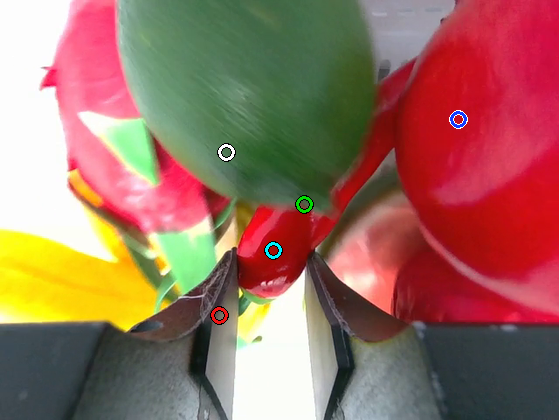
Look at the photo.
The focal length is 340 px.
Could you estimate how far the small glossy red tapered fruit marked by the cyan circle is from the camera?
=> 4.9 inches.
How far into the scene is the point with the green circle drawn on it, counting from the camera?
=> 4.2 inches.
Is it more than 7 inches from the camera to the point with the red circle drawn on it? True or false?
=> False.
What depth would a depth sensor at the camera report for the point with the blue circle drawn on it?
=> 3.5 inches.
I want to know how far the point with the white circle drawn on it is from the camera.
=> 3.7 inches.
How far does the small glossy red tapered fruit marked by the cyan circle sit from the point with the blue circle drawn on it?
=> 2.8 inches.
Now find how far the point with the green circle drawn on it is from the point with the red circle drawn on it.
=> 1.7 inches.
